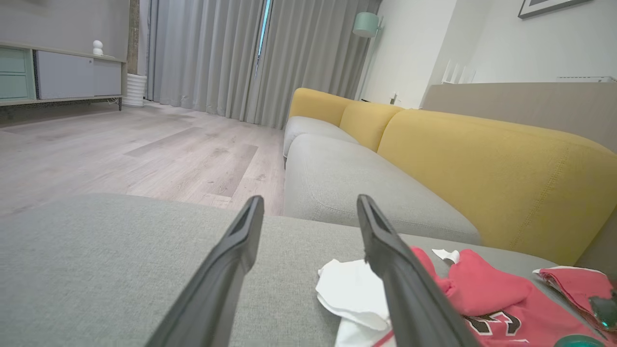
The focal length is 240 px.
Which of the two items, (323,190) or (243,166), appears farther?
(243,166)

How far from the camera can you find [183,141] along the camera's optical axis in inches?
74.28

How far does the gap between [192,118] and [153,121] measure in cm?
60.3

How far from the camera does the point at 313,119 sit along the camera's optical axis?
2433 mm

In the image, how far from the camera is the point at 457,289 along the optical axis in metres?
0.266

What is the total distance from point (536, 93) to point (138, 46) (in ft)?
12.518

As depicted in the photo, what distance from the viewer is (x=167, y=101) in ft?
10.626

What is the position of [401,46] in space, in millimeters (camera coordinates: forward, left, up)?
(2273, -913, 1354)

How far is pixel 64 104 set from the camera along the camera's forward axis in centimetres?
205.0

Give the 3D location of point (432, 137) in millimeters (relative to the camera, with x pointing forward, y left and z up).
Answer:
(1120, -591, 229)

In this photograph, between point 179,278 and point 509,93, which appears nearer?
point 179,278

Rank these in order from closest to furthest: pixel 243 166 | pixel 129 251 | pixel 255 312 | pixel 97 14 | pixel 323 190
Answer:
pixel 255 312, pixel 129 251, pixel 323 190, pixel 243 166, pixel 97 14

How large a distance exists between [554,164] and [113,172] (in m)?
1.729

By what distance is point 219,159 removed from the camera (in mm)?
1705

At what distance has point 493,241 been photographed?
0.708 metres

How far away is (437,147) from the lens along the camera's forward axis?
1.055m

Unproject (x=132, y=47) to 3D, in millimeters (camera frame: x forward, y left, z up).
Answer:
(2447, 1902, 1480)

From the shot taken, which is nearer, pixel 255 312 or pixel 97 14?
pixel 255 312

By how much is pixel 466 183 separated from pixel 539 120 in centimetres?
46.5

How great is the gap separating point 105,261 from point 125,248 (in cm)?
2.5

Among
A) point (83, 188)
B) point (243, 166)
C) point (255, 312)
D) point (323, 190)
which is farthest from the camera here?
point (243, 166)

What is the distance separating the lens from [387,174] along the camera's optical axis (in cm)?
93.9

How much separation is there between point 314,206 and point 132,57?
3.048 metres
